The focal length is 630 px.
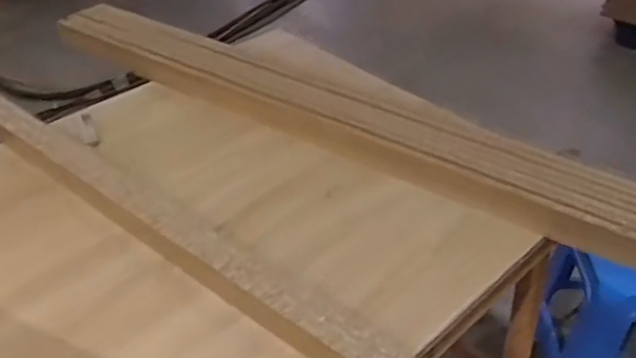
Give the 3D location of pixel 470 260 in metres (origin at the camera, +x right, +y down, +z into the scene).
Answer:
(0.214, 0.114, 0.875)

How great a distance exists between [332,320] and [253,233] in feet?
0.859

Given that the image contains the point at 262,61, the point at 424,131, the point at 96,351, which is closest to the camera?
the point at 96,351

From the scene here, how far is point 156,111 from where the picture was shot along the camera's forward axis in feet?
3.896

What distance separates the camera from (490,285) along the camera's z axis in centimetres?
83.5

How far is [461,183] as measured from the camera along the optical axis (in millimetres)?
944

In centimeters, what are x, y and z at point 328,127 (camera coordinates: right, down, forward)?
(1.9, -8.5, 105.6)

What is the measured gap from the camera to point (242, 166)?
1.046 m

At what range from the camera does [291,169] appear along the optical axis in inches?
40.51

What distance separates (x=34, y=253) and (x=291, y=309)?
426 mm

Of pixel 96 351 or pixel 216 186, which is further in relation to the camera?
pixel 216 186

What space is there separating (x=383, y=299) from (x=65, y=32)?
0.948 m

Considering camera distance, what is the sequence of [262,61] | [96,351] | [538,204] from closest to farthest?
[96,351] < [538,204] < [262,61]

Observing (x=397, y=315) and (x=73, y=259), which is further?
(x=73, y=259)

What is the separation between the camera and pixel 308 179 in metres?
1.013

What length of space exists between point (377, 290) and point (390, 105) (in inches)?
13.62

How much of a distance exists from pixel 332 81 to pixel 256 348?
0.550m

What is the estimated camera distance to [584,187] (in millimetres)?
892

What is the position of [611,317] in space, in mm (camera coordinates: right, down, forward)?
(637, 300, 1327)

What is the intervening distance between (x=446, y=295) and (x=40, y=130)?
0.702 metres

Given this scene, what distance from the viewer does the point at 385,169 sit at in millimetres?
995

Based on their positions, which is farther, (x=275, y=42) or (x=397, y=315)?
(x=275, y=42)

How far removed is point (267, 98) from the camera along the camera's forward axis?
1151 millimetres
